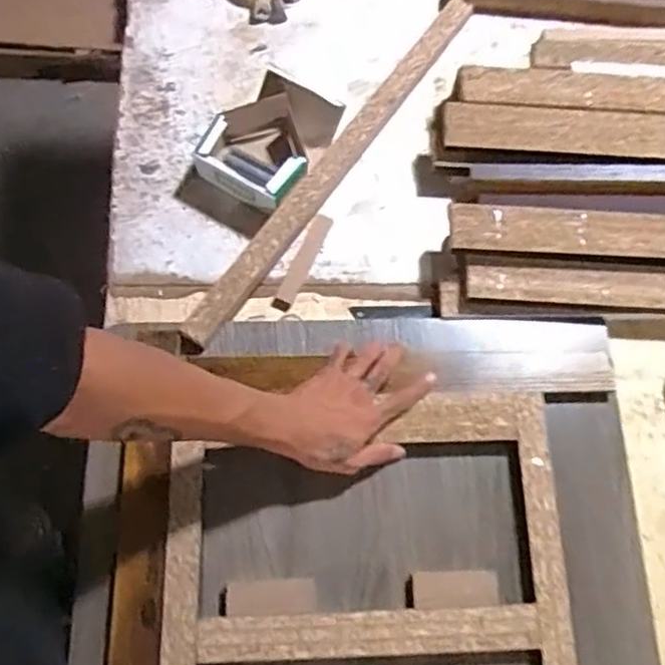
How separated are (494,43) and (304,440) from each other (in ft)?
1.893

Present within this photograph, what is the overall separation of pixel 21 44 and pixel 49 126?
0.629 ft

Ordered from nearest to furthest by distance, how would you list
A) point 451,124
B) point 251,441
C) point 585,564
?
point 251,441, point 585,564, point 451,124

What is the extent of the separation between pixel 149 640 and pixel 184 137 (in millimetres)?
533

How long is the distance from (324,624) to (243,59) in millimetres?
634

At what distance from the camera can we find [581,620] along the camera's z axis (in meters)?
0.650

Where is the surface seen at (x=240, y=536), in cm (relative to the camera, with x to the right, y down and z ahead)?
(-8.7, 19.3, 65.0)

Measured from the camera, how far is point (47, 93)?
1.656m

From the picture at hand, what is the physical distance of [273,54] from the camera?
0.826 m

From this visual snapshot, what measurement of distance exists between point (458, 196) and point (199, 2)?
0.403 metres

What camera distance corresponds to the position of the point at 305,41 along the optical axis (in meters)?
0.835

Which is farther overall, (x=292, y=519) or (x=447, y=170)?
(x=447, y=170)

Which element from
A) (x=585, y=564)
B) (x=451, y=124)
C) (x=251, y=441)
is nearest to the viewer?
(x=251, y=441)

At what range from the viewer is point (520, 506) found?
650 millimetres

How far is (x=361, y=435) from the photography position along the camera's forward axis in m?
0.648

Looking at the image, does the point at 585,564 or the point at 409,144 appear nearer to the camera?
the point at 585,564

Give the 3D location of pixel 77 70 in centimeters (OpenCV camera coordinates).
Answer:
(-59.1, -60.9, 163.3)

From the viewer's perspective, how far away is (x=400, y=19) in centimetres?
85.5

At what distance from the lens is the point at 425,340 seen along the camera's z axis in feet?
2.353

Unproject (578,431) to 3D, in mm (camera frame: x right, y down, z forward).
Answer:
(251, 101, 685)

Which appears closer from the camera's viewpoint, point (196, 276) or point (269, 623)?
point (269, 623)

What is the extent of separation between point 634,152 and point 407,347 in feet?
1.092

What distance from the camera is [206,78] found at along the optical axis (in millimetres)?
820
